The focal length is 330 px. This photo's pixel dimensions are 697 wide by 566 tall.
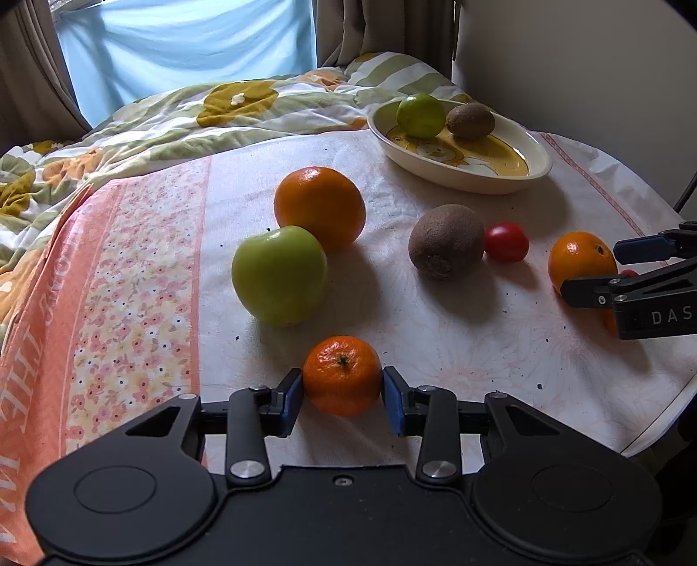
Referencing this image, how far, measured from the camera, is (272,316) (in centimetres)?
17.1

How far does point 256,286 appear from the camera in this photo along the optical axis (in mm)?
163

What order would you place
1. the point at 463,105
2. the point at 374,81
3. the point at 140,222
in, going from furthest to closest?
1. the point at 374,81
2. the point at 463,105
3. the point at 140,222

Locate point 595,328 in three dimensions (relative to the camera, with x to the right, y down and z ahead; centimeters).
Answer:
(18.5, 2.0, 18.6)

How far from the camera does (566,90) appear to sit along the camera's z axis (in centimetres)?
66.8

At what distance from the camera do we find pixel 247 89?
0.802 m

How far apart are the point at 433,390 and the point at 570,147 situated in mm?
468

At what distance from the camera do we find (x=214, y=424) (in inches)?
3.64

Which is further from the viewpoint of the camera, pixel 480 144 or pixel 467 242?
pixel 480 144

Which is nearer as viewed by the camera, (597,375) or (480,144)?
(597,375)

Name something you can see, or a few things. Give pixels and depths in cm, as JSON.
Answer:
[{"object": "table", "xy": [458, 348], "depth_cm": 18.2}, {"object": "small mandarin", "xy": [342, 375], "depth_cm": 13.4}]

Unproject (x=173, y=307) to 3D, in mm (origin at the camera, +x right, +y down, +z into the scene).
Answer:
(-116, 4, 201)

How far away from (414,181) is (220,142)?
24.60 inches

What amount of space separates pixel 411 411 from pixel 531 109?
1.221 m

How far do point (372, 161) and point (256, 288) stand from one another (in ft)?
0.689

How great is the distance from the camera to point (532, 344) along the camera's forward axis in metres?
0.182

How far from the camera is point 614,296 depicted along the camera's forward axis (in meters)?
0.119

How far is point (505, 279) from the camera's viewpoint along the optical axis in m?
0.214
